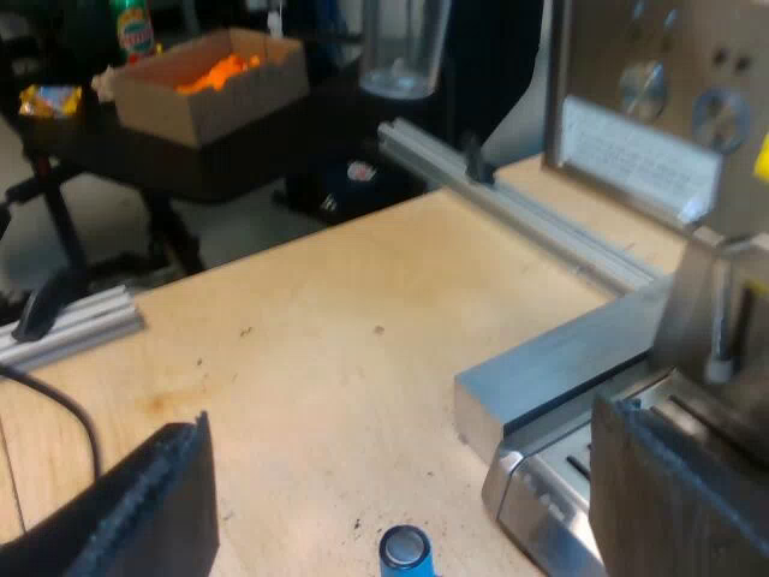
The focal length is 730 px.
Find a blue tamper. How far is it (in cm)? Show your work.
Position in the image: (405, 551)
Endpoints: (379, 550), (431, 550)
Apparent size = 431 − 379 = 52 px
Physical size ≈ 2.5 cm
Depth = focal length × physical size / apparent size = 730 × 2.5 / 52 = 35.1 cm
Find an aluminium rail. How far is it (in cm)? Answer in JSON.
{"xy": [517, 204], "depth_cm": 67.4}
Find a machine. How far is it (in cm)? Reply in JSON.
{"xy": [649, 108], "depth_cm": 25.2}
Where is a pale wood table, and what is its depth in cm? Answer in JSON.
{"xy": [300, 313], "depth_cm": 60.5}
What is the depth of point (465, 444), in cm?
48.3
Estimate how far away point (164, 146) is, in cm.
104.6
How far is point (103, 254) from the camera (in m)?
1.97
